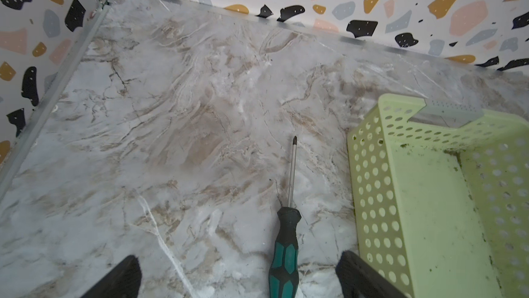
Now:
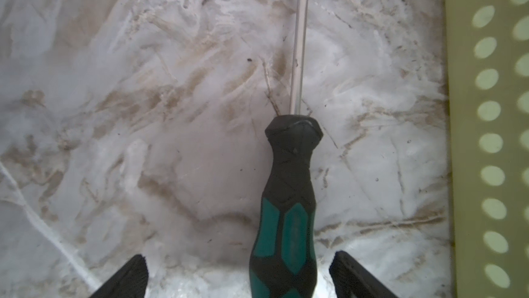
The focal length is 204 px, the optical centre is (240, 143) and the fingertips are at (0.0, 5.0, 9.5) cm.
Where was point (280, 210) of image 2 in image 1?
[284, 246]
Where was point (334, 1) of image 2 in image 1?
[306, 160]
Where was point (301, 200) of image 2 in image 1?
[292, 243]
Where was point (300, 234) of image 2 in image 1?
[292, 257]
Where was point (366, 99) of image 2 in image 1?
[320, 204]
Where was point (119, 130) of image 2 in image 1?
[209, 203]
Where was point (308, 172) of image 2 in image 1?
[295, 233]
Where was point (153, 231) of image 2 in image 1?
[220, 256]
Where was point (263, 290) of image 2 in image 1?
[276, 281]
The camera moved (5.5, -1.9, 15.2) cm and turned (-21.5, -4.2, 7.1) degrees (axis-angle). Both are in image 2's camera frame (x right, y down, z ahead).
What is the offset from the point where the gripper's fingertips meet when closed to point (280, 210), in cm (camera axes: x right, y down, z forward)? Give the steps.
In image 1: (284, 246)
Lens distortion: small, but non-square pixels can throw off triangulation
Depth ≈ 9.4 cm
Right of the camera ≈ 1.9 cm
Down from the camera ≈ 2.9 cm
Offset = (right, down, depth) - fingertips = (1.9, 2.9, 9.4) - (0.0, 5.0, 9.5) = (1.9, -2.1, -0.1) cm
Between the fingers? no
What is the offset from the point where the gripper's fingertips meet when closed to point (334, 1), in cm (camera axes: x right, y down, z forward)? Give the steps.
In image 1: (306, 160)
Lens distortion: small, but non-square pixels can throw off triangulation
Depth ≈ 12.4 cm
Right of the camera ≈ 5.8 cm
Down from the camera ≈ -8.1 cm
Offset = (right, down, depth) - fingertips = (5.8, -8.1, 12.4) - (0.0, 5.0, 9.5) = (5.8, -13.1, 2.9) cm
Between the fingers? no
